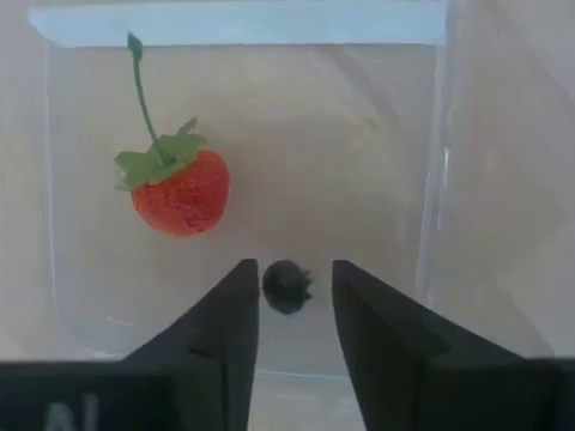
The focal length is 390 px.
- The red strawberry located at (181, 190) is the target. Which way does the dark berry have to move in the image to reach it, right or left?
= left
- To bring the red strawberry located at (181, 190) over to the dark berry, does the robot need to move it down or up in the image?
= down
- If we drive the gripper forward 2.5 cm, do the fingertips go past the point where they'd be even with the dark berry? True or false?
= true
